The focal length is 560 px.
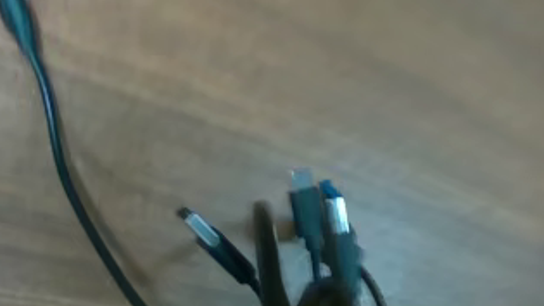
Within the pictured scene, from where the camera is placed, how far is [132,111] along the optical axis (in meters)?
0.218

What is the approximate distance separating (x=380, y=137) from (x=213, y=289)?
0.111 meters

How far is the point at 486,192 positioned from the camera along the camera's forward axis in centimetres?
31.7

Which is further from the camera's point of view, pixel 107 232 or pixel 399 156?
pixel 399 156

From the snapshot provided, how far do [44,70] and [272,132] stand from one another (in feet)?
0.314

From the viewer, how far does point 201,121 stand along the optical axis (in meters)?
0.232

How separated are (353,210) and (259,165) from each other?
5.5 centimetres

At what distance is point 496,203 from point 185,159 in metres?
0.191

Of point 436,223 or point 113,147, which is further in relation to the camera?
point 436,223

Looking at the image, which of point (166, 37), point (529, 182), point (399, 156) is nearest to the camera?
point (166, 37)

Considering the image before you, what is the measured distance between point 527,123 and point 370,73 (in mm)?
125

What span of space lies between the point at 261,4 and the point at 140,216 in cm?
10.4

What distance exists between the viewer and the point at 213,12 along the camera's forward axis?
0.769ft

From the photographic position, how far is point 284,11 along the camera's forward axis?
251 millimetres

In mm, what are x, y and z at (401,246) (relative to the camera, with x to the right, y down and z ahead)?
(67, 48, 286)

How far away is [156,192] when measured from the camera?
22.3 cm

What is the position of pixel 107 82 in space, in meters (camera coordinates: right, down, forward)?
(-0.062, -0.027, 0.213)

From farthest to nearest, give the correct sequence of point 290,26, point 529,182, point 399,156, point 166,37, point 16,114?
point 529,182
point 399,156
point 290,26
point 166,37
point 16,114

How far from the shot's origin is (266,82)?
0.247 meters

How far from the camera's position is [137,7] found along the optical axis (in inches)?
8.60

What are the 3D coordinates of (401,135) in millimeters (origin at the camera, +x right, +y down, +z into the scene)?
(67, -9, 286)

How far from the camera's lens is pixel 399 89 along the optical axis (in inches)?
11.22
